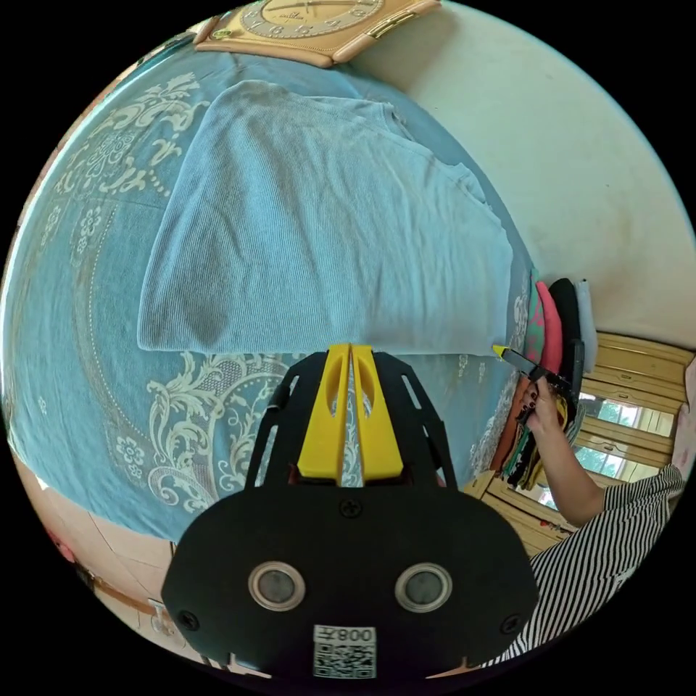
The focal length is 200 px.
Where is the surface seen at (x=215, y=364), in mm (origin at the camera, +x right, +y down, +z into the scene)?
(-204, 18, 264)

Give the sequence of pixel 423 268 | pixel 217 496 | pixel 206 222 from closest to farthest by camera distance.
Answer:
pixel 206 222
pixel 217 496
pixel 423 268

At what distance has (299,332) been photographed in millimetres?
300

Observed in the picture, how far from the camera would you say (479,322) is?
21.86 inches

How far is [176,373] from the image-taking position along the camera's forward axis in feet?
0.761

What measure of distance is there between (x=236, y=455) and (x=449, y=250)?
2.099ft

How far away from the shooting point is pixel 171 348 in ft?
0.683

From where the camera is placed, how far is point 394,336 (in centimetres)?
39.2

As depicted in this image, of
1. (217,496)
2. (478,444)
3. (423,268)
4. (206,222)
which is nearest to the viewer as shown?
(206,222)

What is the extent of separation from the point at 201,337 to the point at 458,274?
0.567 meters

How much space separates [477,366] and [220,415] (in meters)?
0.757

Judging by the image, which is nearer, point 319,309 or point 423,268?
point 319,309

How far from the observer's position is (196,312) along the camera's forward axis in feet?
0.706

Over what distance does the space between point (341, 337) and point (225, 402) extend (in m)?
0.213

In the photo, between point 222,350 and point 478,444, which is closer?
point 222,350

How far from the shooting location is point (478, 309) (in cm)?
54.2

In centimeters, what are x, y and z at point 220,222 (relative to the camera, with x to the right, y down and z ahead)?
(-17.9, -17.6, 20.7)

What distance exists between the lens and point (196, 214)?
18.8cm

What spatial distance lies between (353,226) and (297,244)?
0.108 m

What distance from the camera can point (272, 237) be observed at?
0.248 meters

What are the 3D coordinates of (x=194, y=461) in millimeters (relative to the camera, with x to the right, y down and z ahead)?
(-265, 183, 250)

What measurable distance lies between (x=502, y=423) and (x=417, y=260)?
43.79 inches

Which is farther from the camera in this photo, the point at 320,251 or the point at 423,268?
the point at 423,268
